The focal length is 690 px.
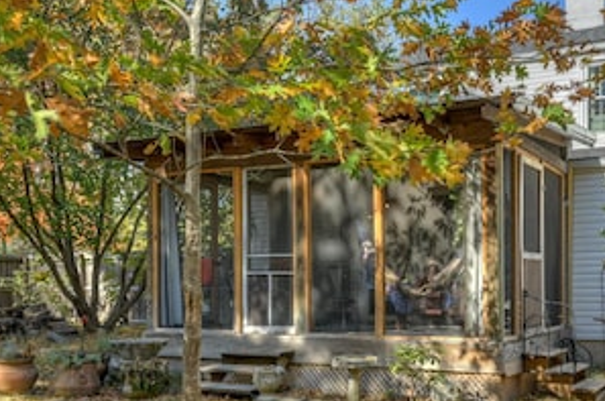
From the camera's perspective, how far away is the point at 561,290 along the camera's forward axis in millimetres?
10399

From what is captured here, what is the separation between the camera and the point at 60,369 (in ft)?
32.1

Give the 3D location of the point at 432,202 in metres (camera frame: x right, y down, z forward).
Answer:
(1.65, 0.02, 8.62)

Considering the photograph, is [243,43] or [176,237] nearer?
[243,43]

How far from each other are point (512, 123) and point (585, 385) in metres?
4.81

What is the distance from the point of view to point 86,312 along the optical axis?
506 inches

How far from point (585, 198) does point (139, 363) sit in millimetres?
7219

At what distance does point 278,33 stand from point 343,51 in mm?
592

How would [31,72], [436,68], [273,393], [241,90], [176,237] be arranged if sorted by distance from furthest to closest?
1. [176,237]
2. [273,393]
3. [436,68]
4. [241,90]
5. [31,72]

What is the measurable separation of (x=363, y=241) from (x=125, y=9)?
518 cm

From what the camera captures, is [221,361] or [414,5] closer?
[414,5]

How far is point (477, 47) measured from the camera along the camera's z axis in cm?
452

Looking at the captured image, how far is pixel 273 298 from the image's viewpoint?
9445 millimetres

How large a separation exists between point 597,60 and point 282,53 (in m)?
11.1

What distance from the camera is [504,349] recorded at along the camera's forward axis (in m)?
7.69

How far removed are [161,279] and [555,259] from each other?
586 cm

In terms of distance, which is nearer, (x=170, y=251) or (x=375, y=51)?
(x=375, y=51)

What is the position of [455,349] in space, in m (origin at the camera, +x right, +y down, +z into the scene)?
(1.79, 1.73, 7.87)

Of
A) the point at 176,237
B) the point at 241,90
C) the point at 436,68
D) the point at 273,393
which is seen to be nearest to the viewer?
the point at 241,90

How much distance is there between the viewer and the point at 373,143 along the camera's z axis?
3.05m

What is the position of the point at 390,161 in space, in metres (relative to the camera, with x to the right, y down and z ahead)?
(0.42, -0.18, 3.23)

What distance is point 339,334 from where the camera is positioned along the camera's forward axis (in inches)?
343

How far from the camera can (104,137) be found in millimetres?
9813
